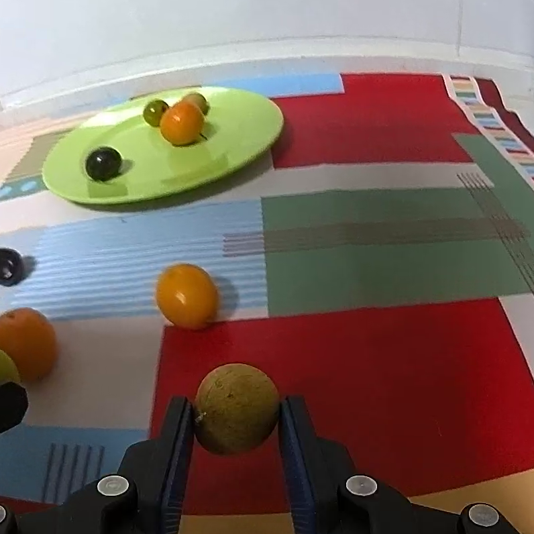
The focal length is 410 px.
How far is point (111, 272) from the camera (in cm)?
25.2
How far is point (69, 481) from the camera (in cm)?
16.2
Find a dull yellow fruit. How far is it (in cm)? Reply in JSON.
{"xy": [237, 406], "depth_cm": 10.7}
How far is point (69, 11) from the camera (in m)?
0.362
